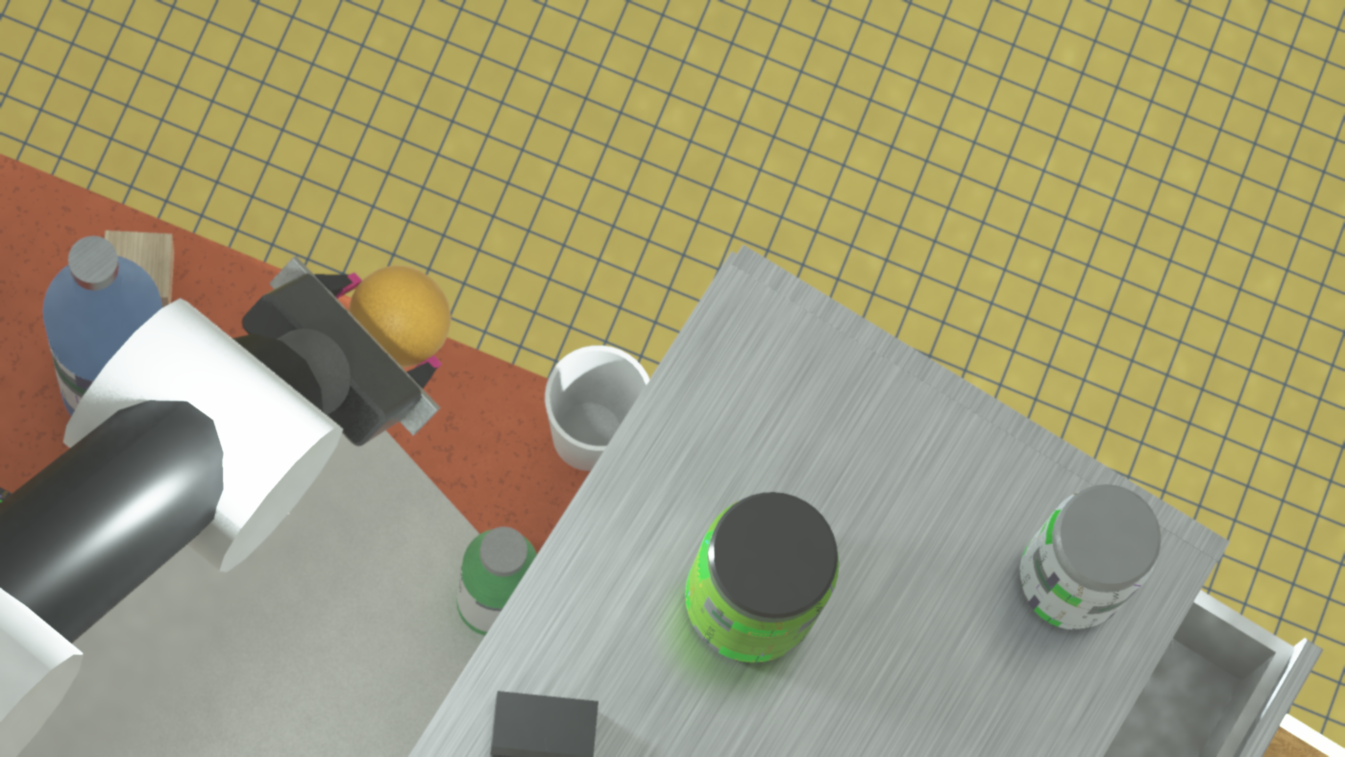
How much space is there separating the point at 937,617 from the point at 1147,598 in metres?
0.119

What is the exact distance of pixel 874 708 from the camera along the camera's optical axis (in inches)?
86.13

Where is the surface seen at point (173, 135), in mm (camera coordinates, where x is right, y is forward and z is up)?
(-465, 3715, 226)

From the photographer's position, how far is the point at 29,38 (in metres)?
3.727

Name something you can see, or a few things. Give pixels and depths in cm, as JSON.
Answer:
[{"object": "block", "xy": [543, 725], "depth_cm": 214.4}, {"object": "jar", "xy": [762, 576], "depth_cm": 208.4}]

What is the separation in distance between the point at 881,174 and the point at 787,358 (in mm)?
1547

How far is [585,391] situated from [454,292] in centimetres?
98.1

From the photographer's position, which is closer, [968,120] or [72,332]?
[72,332]

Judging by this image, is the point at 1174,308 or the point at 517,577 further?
the point at 1174,308

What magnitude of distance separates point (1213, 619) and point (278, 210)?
1618 millimetres

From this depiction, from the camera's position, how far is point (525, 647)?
7.151ft

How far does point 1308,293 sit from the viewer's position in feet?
12.374

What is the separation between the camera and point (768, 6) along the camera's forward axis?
3.799 metres

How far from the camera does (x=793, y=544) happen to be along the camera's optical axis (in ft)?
6.857

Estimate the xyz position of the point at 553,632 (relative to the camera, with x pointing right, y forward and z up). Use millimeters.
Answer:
(-65, 2183, -139)

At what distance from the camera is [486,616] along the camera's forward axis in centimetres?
264.5

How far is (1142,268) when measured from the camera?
3.764m

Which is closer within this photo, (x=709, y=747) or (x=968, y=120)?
(x=709, y=747)
